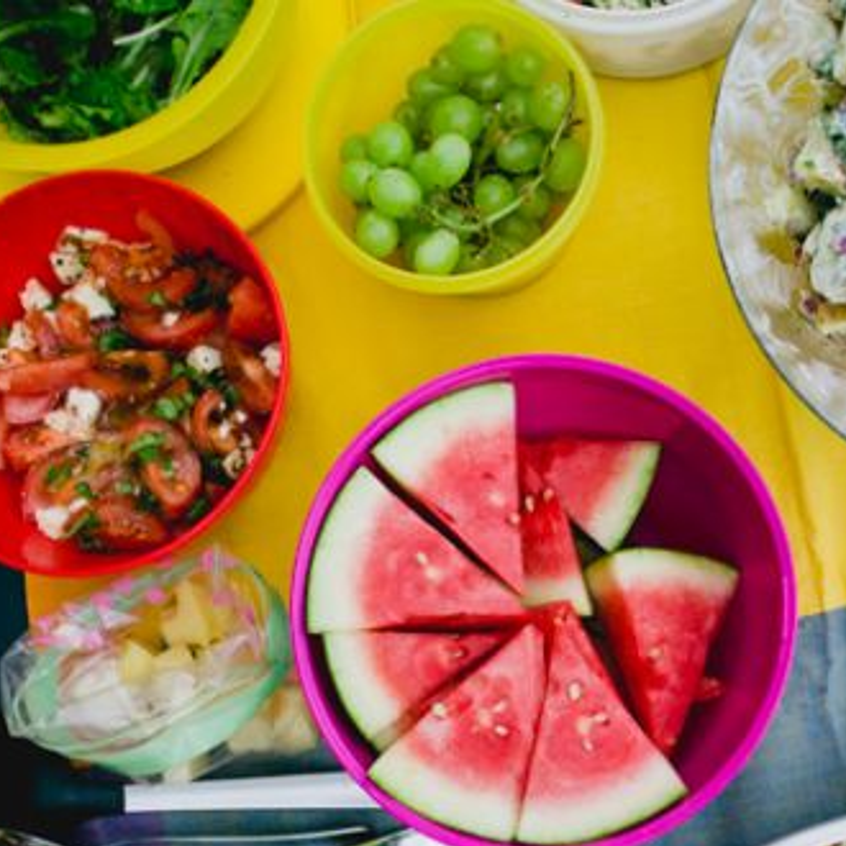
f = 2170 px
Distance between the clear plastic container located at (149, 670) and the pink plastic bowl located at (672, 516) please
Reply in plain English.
A straight line from the clear plastic container located at (149, 670) to the pink plastic bowl located at (672, 516) would be 0.201 m long.
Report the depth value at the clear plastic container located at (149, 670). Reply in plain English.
The scene depth at the clear plastic container located at (149, 670) is 0.794 m.
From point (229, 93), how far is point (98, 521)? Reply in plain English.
The distance separating point (229, 93) and point (98, 521) is roughly 0.163 m.
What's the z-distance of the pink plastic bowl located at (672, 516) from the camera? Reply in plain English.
The pink plastic bowl located at (672, 516) lies at roughly 0.814 m from the camera.
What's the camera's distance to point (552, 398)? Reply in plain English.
Along the camera's viewing axis, point (552, 398) is 0.787 m out.
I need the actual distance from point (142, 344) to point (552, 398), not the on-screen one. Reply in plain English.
In the real scene, point (142, 344) and point (552, 398) are separated by 0.157 m, point to point.
